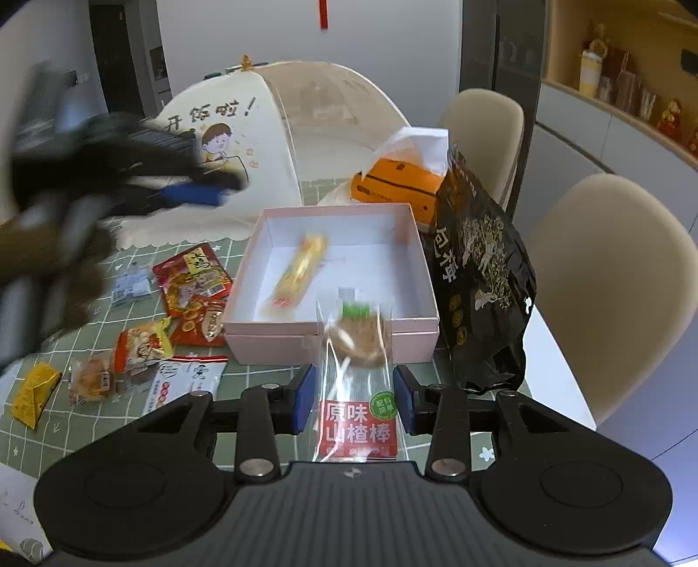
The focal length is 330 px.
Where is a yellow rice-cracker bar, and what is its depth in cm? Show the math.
Position in the image: (301, 268)
Edges: (288, 265), (313, 279)
Size in pixels = √((313 - 288)² + (279 - 265)²) = 29 px
True size ≈ 3.5 cm
Depth = focal length · true size / size in pixels = 330 · 3.5 / 29 = 39.8 cm
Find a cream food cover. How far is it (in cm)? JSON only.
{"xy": [271, 130], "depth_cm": 44.5}
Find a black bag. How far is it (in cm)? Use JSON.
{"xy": [477, 279], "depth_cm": 27.0}
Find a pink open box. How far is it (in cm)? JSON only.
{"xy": [405, 324], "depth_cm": 27.7}
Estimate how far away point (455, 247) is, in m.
0.317
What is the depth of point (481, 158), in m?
0.948
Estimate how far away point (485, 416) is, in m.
0.081
